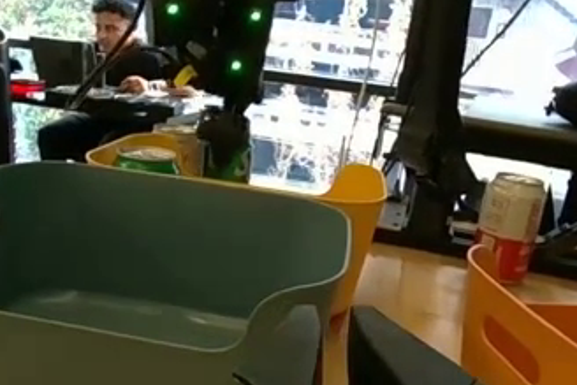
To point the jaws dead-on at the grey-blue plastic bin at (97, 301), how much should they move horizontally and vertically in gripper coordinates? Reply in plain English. You'd move 15.7 centimeters left and 16.8 centimeters down.
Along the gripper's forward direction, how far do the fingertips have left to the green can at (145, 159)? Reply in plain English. Looks like 40.3 centimeters.
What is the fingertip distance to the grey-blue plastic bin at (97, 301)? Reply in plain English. That's about 41.7 centimeters.
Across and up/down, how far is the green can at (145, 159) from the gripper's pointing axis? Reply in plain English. Go 11.9 centimeters left and 5.5 centimeters down.
